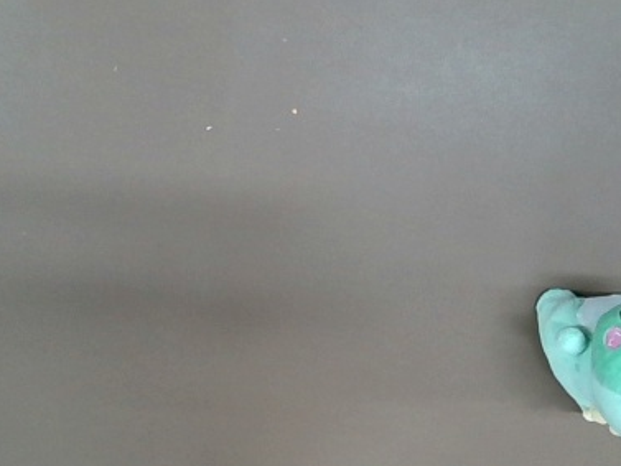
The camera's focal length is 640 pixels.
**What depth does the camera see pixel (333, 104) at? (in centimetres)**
Pixel (333, 104) lies at roughly 58.6 cm from the camera.

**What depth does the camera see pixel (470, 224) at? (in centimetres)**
Pixel (470, 224) lies at roughly 59.8 cm from the camera.

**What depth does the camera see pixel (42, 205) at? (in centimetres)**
Pixel (42, 205) lies at roughly 61.8 cm from the camera.

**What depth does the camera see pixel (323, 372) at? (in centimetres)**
Pixel (323, 372) lies at roughly 63.0 cm from the camera.

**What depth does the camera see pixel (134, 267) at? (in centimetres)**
Pixel (134, 267) lies at roughly 62.3 cm from the camera.

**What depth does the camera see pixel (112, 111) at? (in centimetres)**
Pixel (112, 111) lies at roughly 59.9 cm from the camera.

